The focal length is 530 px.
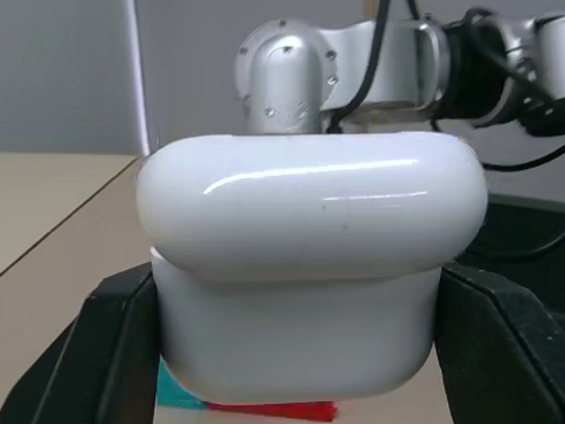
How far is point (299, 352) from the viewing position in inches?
3.47

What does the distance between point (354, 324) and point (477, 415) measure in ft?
0.074

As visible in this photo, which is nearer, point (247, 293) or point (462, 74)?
point (247, 293)

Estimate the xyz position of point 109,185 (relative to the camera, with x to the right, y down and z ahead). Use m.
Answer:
(-0.206, -0.031, 0.620)

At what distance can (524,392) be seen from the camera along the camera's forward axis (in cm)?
6.6

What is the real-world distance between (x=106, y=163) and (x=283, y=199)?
2.211 feet

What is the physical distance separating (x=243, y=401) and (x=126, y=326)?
0.094ft

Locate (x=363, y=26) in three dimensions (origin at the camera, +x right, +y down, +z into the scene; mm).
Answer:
(45, -105, 313)

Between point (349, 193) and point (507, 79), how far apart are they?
295 millimetres

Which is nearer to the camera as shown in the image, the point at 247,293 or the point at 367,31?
the point at 247,293

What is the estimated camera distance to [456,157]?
0.263 ft

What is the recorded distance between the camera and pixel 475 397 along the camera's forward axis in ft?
0.260

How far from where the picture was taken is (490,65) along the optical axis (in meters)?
0.332

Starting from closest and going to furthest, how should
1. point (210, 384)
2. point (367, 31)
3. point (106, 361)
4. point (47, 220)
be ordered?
point (106, 361)
point (210, 384)
point (367, 31)
point (47, 220)

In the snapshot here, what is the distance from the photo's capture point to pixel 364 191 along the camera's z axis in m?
0.076

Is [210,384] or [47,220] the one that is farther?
[47,220]

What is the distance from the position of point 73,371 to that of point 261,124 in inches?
9.30

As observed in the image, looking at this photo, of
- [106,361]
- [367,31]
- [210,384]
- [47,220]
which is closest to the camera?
[106,361]

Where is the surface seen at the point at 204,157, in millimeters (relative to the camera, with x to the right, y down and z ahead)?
(-11, -8, 77)

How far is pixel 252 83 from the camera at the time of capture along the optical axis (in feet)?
0.949

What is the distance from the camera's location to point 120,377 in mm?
65

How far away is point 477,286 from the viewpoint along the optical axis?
0.278 ft

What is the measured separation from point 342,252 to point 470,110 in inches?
11.75
